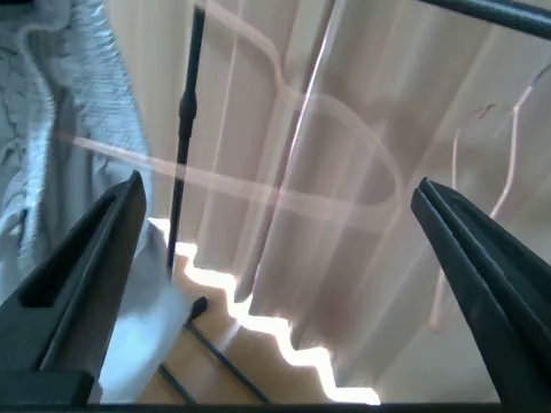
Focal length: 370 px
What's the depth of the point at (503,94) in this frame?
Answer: 63.4 cm
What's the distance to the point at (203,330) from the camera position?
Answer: 116.6 cm
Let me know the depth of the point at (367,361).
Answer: 112.5 cm
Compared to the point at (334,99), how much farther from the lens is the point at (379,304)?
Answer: 22.1 cm
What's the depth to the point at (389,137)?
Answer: 76.6 cm
